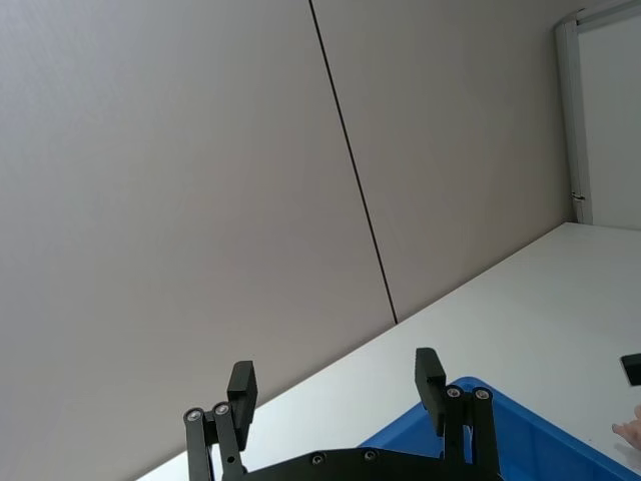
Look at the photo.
**What distance is there between the surface at (481, 176) and the surface at (6, 301)?**
65.6 centimetres.

**Find the depth of the surface at (481, 176).**
65.3 centimetres.

**Depth to the surface at (495, 285), please.**
63.3 centimetres.

**Depth to the surface at (6, 301), please.**
38.8 centimetres.

